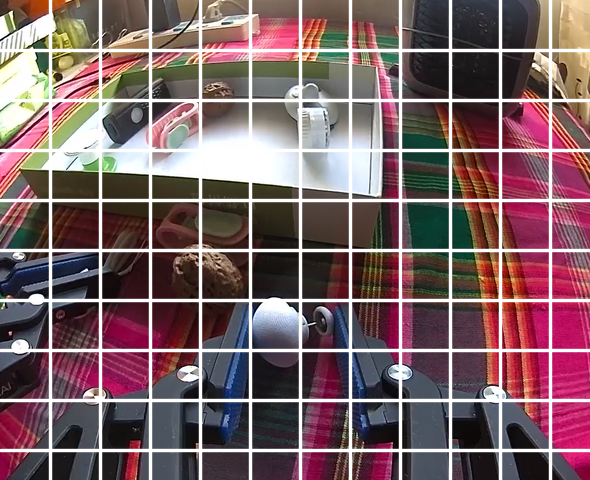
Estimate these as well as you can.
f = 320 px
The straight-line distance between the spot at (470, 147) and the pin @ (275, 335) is 19.5cm.
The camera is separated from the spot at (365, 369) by 8.0cm.
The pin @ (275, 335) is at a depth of 10.3cm.
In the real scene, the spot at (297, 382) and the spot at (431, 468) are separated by 7.5cm, point to point.
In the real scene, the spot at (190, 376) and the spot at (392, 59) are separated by 36.7cm, point to point.
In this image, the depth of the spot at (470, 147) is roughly 20.3cm.
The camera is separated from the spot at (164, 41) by 38.4cm.
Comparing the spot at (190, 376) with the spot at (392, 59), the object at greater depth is the spot at (392, 59).
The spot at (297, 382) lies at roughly 11.6cm from the camera.
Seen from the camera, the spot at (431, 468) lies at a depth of 4.6cm.
